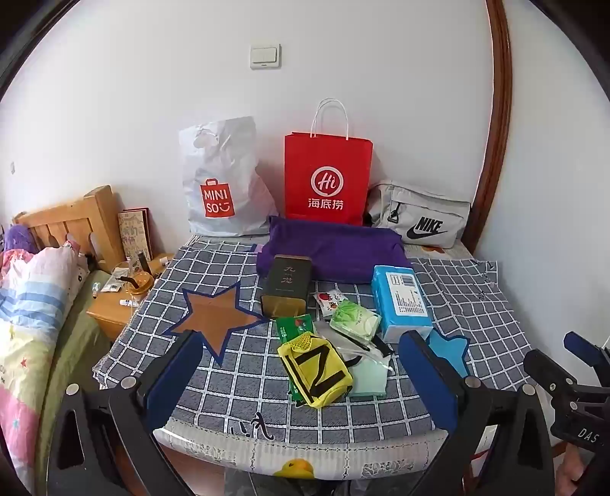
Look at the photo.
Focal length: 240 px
What's the minimum gripper opening that fits around the green tissue pack located at (x=355, y=318)? Give it in centimetres. Answer: ~7.9cm
Depth reading at the hard dark tin? Give it in centimetres. Answer: ~41.1cm
Which is closer to the camera if you compare the folded purple cloth located at (x=331, y=248) and the blue tissue pack located at (x=401, y=297)? Answer: the blue tissue pack
Which is the more distant of the checked cloth located at (x=449, y=304) and the green tissue pack located at (x=355, y=318)? Answer: the checked cloth
